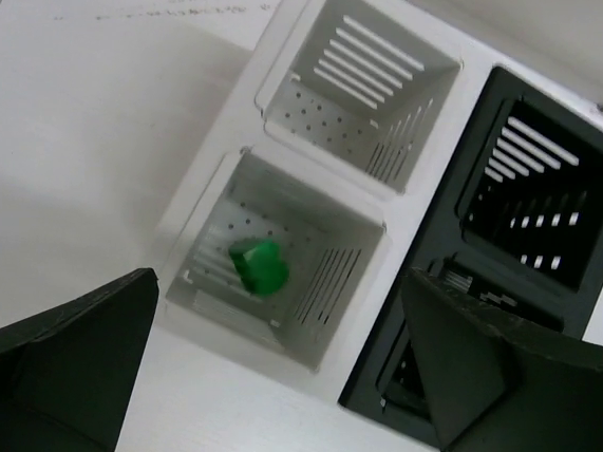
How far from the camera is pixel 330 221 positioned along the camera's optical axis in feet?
0.796

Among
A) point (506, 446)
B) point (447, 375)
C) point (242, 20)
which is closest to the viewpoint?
point (506, 446)

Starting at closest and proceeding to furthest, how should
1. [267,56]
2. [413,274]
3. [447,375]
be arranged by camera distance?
[447,375], [413,274], [267,56]

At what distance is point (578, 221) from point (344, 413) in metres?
0.211

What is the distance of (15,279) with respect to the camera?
274 mm

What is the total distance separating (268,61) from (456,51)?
9.5 cm

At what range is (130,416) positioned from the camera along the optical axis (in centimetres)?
28.6

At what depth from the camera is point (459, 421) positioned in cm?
9.9

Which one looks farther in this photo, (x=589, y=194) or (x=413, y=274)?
(x=589, y=194)

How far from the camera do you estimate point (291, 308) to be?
282 mm

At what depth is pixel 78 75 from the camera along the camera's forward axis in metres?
0.288

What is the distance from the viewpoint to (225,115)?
0.181m

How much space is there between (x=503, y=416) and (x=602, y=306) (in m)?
0.380

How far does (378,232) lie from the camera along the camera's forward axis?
19.9 centimetres

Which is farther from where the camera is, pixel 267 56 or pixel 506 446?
pixel 267 56

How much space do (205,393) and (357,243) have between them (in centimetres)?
17.1

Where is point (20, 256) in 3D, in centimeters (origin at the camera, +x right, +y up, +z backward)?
(-19.2, -2.1, -27.5)

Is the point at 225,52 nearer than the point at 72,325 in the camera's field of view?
No

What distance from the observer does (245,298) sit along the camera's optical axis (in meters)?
0.285

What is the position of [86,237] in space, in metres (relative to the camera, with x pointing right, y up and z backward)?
(-0.151, -0.008, -0.285)

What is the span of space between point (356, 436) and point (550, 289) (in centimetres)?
19.1

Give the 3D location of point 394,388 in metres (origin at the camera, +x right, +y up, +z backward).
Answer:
(0.045, -0.079, -0.201)

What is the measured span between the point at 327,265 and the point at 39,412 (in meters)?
0.182
